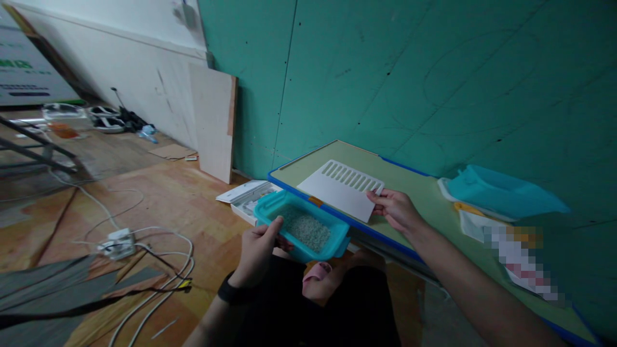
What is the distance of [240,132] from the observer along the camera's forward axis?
1.04m

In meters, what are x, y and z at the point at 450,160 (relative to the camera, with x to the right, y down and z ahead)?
(0.512, -0.054, 0.544)

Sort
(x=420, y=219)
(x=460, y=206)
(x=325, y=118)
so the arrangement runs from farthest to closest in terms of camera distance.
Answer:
(x=325, y=118) → (x=460, y=206) → (x=420, y=219)

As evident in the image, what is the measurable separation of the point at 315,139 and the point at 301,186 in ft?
1.62

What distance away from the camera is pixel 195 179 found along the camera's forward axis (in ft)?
3.99

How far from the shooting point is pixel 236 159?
1302 mm

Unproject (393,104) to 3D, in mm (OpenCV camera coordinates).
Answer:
(285, -304, 511)

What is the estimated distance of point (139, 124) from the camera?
1697 millimetres

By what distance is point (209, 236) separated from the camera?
89.1 cm

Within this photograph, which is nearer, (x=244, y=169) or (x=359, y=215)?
(x=359, y=215)

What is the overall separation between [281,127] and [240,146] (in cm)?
50.2

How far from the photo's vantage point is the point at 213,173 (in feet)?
4.12

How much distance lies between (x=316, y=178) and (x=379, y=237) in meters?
0.21

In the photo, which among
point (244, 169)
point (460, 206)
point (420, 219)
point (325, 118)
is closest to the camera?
point (420, 219)

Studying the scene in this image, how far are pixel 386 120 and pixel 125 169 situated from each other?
1944 mm

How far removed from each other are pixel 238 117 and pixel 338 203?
965 mm

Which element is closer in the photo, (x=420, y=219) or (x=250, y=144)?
(x=420, y=219)

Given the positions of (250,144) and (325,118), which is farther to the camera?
(250,144)

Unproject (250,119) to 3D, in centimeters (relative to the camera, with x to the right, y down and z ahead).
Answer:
(-35.7, -42.3, 90.9)

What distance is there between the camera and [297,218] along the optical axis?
1.262 ft

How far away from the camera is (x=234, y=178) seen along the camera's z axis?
139.3cm

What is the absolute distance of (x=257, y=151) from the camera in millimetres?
1076

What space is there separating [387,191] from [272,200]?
257 mm
